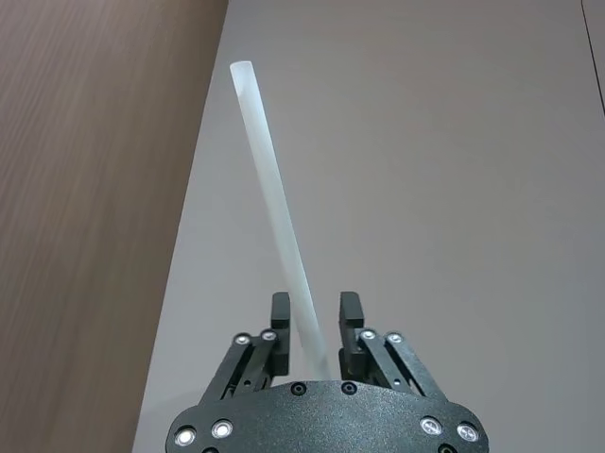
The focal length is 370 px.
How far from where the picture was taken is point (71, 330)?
430 mm

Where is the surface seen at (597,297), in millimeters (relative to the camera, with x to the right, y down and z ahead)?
(394, 92, 489)

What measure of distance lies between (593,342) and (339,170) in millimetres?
427

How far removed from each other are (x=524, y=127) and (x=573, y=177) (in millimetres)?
109

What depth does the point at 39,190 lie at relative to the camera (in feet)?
1.25

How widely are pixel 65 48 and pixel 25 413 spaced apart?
15.35 inches

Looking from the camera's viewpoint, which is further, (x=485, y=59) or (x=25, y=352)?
(x=485, y=59)

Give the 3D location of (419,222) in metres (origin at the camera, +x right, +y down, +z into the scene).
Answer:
(0.183, -0.010, 0.580)

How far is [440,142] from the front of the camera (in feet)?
2.01

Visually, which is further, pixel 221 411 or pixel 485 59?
pixel 485 59

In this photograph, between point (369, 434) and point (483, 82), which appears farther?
point (483, 82)

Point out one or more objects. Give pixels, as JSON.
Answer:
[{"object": "straw", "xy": [275, 198]}]

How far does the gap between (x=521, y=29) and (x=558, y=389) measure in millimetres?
617

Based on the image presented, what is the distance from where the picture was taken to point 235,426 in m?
0.11

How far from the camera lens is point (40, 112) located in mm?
377

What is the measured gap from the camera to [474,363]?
486 millimetres

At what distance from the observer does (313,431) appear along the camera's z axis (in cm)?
10.4

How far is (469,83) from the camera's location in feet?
2.13
